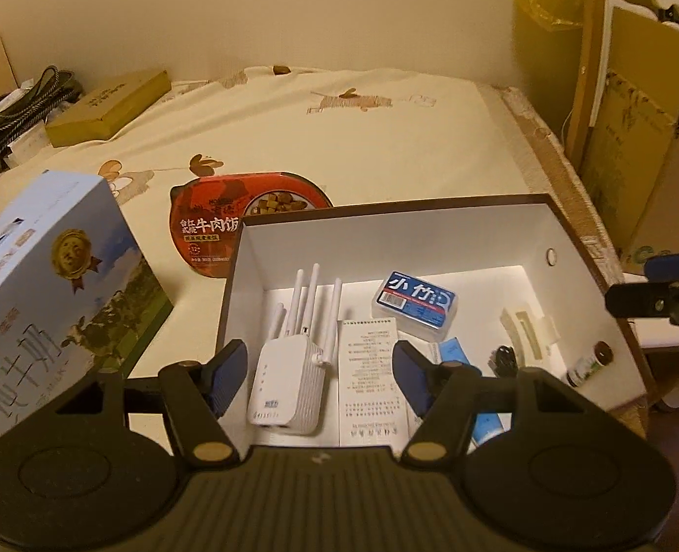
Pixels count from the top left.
[request] Please tell me the depth of the box @ column 577, row 241 as seen from the camera. Use m.
[reply] 0.312 m
[request] Which of these two is further from the camera: the spot at pixel column 546, row 309, the spot at pixel column 130, row 513?
[reply] the spot at pixel column 546, row 309
[request] I need the actual distance from the box @ column 577, row 241 to the spot at pixel column 130, row 513, not the on-screen one. Use m.
[reply] 0.390 m
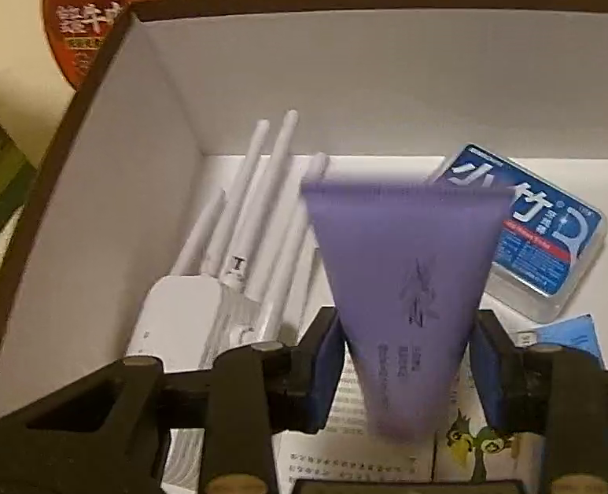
[request] Please tell me the depth of the spot at pixel column 524, row 189 as seen from the camera. Use m.
[reply] 0.253 m
[request] Which of these two is further from the camera: the spot at pixel column 349, row 493, the spot at pixel column 59, row 295?
[reply] the spot at pixel column 59, row 295
[request] I need the actual distance from the spot at pixel column 524, row 189 to the spot at pixel column 447, row 59, not the on-screen one. Use m.
[reply] 0.069 m
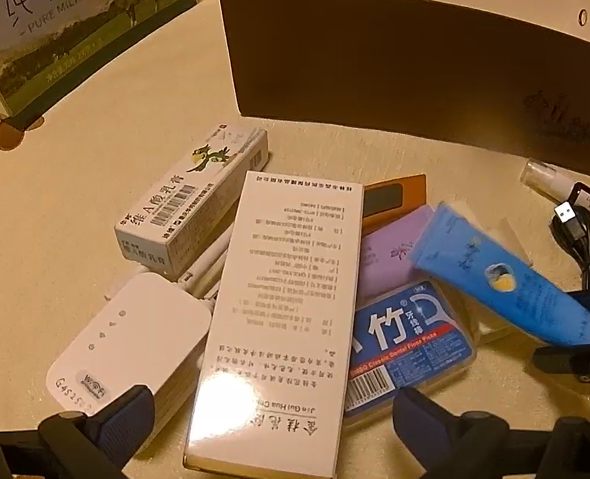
[request] Please tell me the depth of the open brown cardboard box @ column 436, row 81 as seen from the camera. Use m.
[reply] 0.289 m
[request] Which of these two is further from the camera: the blue dental floss pick box @ column 406, row 344, the spot at pixel column 264, row 468?
[reply] the blue dental floss pick box @ column 406, row 344
[request] I need the actual distance from the spot at pixel column 268, row 0 to the spot at pixel column 329, row 157, not the on-screen one. Use m.
[reply] 0.123 m
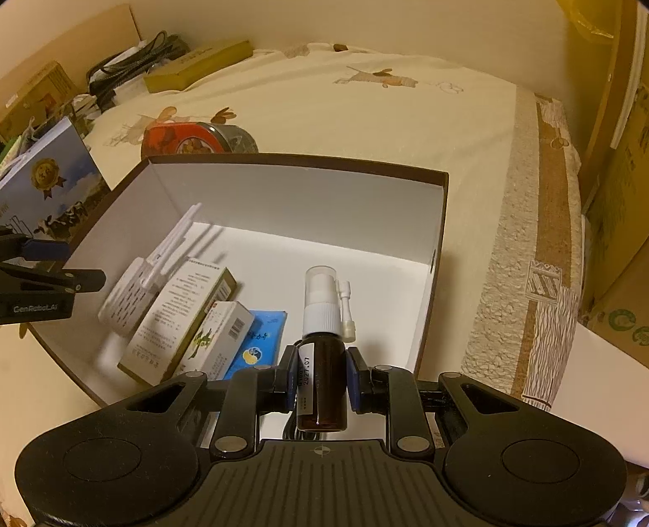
[request] Please tell me the depth of the brown spray bottle @ column 322, row 379 as seen from the camera. Use m.
[reply] 0.119 m
[request] Which of these two is further from the camera: the spot at pixel column 420, row 71, the white-lined cardboard box @ column 289, row 196?
[reply] the spot at pixel column 420, row 71
[request] I need the actual distance from the brown spray bottle @ column 322, row 379 to the white-lined cardboard box @ column 289, row 196, not the on-screen one. Use m.
[reply] 0.217 m
